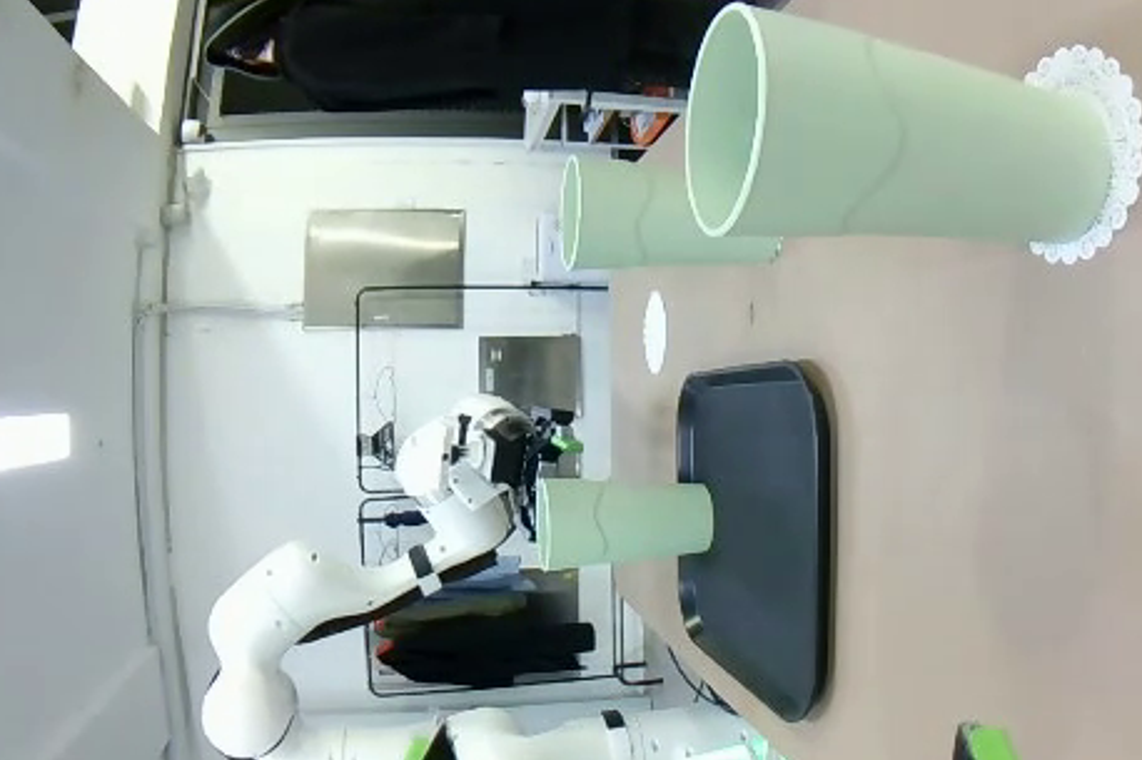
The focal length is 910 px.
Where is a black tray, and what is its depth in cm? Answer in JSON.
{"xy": [751, 424], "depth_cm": 73.0}
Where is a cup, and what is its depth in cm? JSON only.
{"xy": [824, 128], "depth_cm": 27.8}
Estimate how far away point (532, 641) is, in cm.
441.2
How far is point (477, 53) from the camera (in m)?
2.166
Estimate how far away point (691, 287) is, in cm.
89.7
